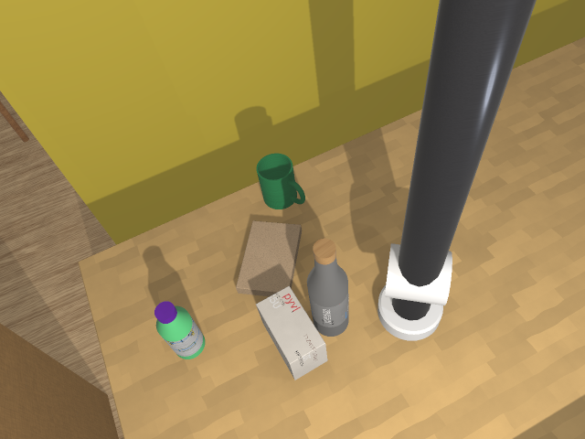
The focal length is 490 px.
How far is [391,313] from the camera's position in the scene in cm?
77.7

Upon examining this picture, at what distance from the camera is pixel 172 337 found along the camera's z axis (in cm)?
72.6

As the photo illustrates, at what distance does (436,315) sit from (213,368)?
0.368 meters

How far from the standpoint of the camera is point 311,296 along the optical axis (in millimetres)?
709

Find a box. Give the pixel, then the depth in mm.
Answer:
(269, 258), 872 mm

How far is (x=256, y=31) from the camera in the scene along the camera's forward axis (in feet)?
3.819

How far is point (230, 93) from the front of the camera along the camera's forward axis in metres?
1.264

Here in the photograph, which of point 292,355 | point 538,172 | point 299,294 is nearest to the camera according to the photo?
point 292,355

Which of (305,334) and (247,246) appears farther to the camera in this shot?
(247,246)

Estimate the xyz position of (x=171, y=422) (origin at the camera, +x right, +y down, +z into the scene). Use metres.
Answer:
(-0.187, 0.313, 0.749)

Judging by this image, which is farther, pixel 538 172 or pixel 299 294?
pixel 538 172

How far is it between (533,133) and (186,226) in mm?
733

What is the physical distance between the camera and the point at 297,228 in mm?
903

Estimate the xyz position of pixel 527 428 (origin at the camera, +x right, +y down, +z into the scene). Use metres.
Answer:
(0.336, 0.298, 0.694)

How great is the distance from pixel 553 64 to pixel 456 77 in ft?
3.092

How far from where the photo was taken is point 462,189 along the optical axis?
1.542 feet

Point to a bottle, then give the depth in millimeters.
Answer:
[179,330], 725 millimeters

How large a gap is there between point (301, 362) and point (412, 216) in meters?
0.308

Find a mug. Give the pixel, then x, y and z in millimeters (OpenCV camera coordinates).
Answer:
[281, 187], at (-20, -59, 907)

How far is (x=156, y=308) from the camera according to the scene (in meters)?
0.711
